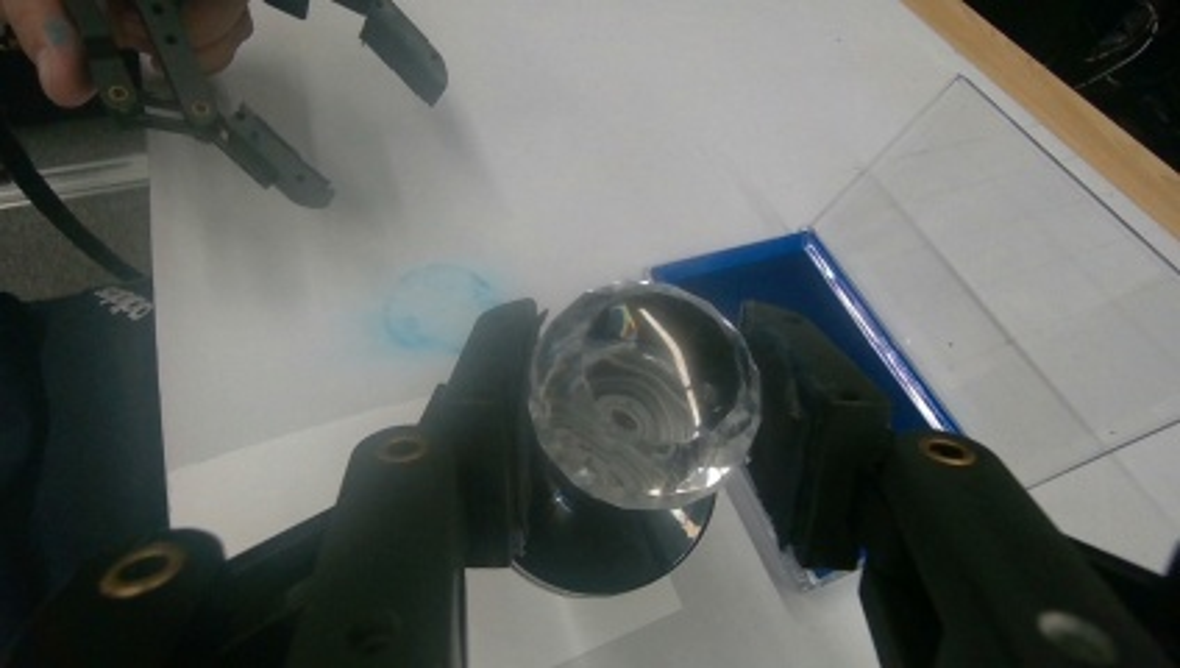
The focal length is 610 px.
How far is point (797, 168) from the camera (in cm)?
32.8
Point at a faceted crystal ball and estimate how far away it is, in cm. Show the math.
Pixel: (644, 402)
Edge pixels: (530, 395), (758, 395)
Size in the image = 758 - 530 = 228 px
Physical size ≈ 3.2 cm
Distance from the camera = focal length × physical size / size in the image = 610 × 3.2 / 228 = 8.6 cm
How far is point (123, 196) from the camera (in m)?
1.006
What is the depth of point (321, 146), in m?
0.292
